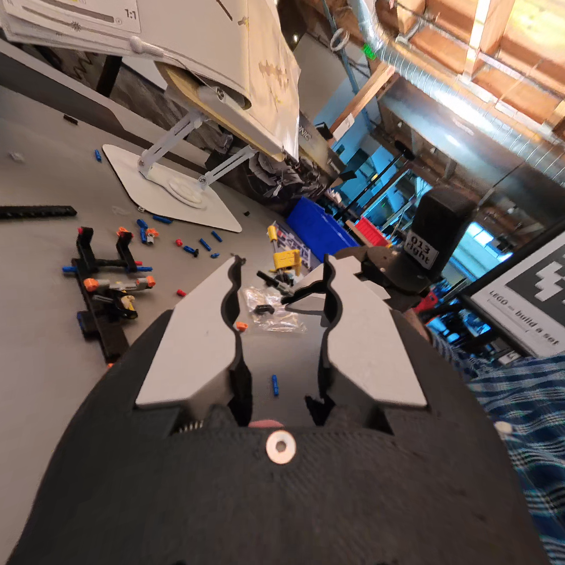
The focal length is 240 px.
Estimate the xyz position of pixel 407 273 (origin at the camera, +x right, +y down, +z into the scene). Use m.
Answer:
(0.133, -0.009, 0.251)

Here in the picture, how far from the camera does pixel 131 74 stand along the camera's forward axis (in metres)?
3.473

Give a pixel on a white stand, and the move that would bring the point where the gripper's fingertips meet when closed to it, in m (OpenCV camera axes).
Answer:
(171, 183), offset (-0.198, -0.161, 0.270)

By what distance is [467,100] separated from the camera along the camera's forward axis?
10.168 feet

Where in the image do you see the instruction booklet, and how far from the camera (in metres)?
(214,46), 0.252 metres

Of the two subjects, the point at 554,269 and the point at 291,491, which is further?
the point at 554,269

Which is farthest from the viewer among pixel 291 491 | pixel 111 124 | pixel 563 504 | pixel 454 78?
pixel 454 78

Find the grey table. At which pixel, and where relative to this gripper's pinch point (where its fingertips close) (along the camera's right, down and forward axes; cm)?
(39, 351), offset (-16.1, 6.1, 0.5)

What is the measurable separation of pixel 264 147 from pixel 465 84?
14.768 feet

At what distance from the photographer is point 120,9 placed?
8.07 inches

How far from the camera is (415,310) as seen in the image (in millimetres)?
2072

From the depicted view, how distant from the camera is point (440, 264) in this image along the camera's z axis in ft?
0.796

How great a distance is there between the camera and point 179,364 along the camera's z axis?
0.071 metres

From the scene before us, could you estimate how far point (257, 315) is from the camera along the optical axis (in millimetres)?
344

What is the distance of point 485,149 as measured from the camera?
136.95 inches

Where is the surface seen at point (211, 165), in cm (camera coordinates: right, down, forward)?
(-19.3, -31.6, 64.1)

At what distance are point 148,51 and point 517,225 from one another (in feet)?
21.433

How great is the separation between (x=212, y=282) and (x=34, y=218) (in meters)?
0.232

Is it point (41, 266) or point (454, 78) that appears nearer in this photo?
point (41, 266)

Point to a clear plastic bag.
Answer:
(275, 312)

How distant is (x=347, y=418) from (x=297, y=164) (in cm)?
76.5
